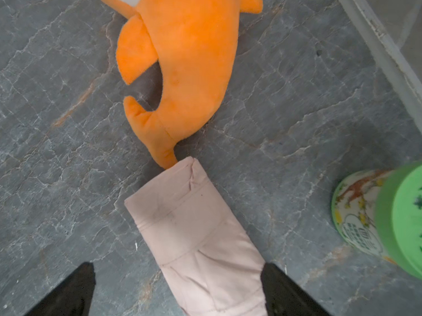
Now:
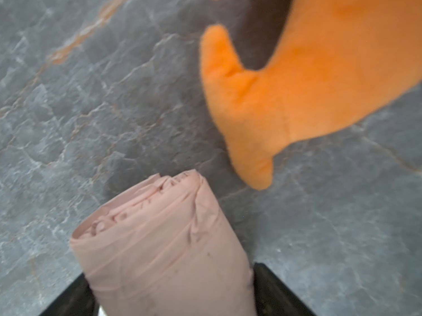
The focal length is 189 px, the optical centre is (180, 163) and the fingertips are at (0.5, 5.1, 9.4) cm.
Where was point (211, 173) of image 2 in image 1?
[148, 170]
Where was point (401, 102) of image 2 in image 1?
[238, 114]
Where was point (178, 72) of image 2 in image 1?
[123, 120]
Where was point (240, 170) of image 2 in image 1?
[156, 161]
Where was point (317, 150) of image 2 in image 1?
[203, 146]
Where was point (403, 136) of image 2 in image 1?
[245, 131]
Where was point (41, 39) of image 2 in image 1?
[48, 115]
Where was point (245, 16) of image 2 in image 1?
[152, 88]
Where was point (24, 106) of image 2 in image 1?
[38, 152]
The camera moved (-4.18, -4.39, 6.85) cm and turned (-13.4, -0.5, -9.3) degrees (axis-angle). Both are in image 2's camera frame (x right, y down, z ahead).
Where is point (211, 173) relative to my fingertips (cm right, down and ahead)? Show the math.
Match in image 1: (148, 170)
Lens distortion: small
Without the rotation = (148, 170) rotated by (13.4, 0.5, 9.3) degrees = (152, 120)
Disparity in x = 152 - 211 = -59 px
Pixels from centre = 152 - 180 = -28 px
Depth = (focal length * move right - pixels from centre * move ahead) / disparity = (189 * (-4.18) - (-28) * 6.85) / (-59) = (-790.02 - (-191.8)) / (-59) = -598.22 / (-59) = 10.1 cm
Right of the camera = (x - centre x) * depth / focal length = (211 - 180) * 10.1 / 189 = 1.7 cm
Down from the camera = (y - centre y) * depth / focal length = (173 - 163) * 10.1 / 189 = 0.5 cm
From the fingertips = (right, down, depth) - fingertips = (1.7, 0.5, 10.1) - (0.5, 5.1, 9.4) = (1.2, -4.6, 0.7) cm
If I closed now, would that point be between the fingertips? no
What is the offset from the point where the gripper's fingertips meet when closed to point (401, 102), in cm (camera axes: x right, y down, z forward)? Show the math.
Match in image 1: (238, 114)
Lens distortion: small
Without the rotation = (238, 114) rotated by (13.4, 0.5, 9.3) degrees = (257, 74)
Disparity in x = 257 - 401 = -144 px
Pixels from centre = 257 - 180 = 77 px
Depth = (focal length * move right - pixels from centre * move ahead) / disparity = (189 * (-4.18) - 77 * 6.85) / (-144) = (-790.02 - 527.45) / (-144) = -1317.47 / (-144) = 9.1 cm
Right of the camera: about 10.6 cm
Down from the camera: about -2.8 cm
From the fingertips = (right, down, depth) - fingertips = (10.6, -2.8, 9.1) - (0.5, 5.1, 9.4) = (10.1, -7.9, -0.3) cm
If I closed now, would that point be between the fingertips? no
